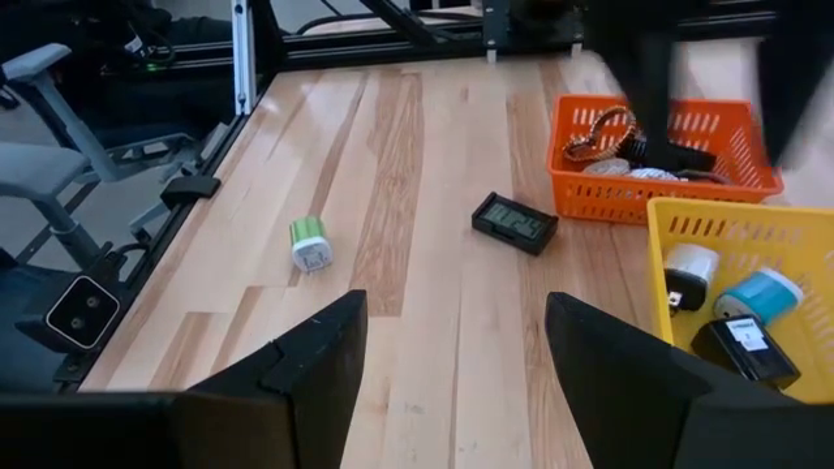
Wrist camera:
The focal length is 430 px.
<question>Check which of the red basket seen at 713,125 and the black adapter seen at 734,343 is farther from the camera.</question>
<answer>The red basket</answer>
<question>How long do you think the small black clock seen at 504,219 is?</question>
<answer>0.064 metres</answer>
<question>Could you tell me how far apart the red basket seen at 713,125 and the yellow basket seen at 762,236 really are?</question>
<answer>0.118 metres</answer>
